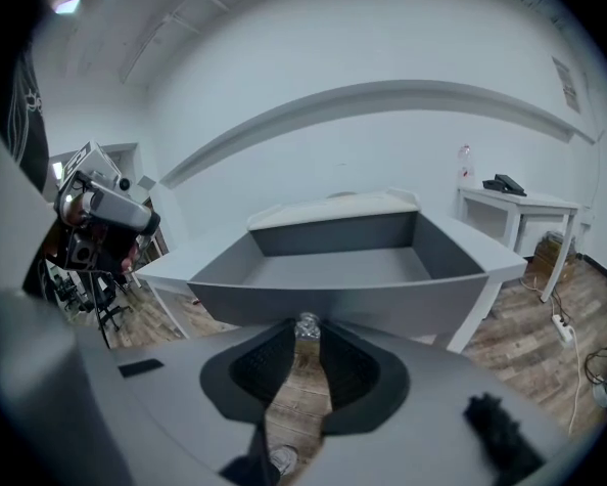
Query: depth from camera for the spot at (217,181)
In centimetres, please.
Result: 140.7 cm.
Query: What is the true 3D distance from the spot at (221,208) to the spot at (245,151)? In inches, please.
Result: 25.4 in.
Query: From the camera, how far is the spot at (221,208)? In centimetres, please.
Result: 151.7 cm.
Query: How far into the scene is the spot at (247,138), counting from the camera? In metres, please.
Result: 1.154 m.
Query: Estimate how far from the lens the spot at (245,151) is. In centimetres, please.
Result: 120.6 cm.
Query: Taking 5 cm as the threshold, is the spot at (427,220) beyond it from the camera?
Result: Yes.
